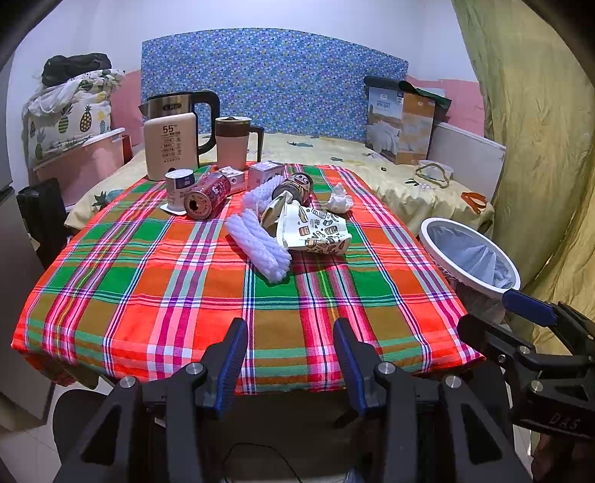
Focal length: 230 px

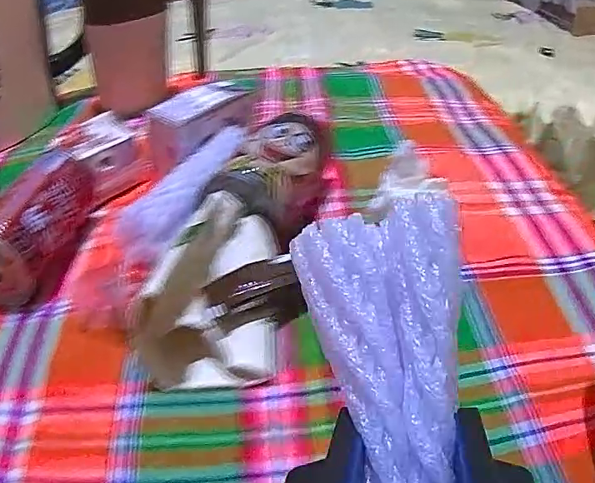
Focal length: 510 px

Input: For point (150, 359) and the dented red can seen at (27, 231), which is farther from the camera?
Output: The dented red can seen at (27, 231)
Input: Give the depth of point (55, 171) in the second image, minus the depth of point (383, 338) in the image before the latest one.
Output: 84 millimeters
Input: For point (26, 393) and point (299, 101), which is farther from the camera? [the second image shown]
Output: Point (299, 101)
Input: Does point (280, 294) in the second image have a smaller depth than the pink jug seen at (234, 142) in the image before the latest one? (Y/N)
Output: Y
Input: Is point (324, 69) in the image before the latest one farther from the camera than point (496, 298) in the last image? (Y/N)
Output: Y
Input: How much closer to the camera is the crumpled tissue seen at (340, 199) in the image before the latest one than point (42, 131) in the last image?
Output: 70 millimeters
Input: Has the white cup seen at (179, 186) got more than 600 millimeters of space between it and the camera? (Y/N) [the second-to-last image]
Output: N
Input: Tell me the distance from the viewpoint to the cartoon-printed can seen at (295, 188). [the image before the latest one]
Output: 352 millimeters
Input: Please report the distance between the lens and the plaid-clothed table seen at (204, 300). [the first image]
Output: 205 millimeters
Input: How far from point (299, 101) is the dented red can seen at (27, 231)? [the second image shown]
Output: 275 millimeters
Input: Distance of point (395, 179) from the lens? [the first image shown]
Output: 937 millimeters
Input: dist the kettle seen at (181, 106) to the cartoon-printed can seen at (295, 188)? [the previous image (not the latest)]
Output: 364 millimeters
